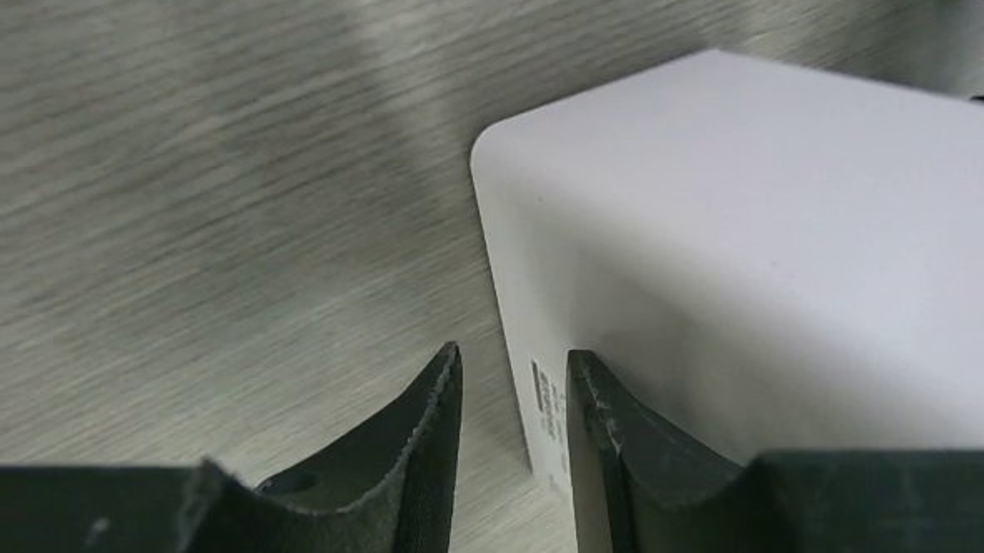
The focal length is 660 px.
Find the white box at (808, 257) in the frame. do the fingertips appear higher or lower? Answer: Lower.
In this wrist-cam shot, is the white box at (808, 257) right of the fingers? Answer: Yes.
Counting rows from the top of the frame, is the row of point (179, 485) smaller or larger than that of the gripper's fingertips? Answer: Larger.
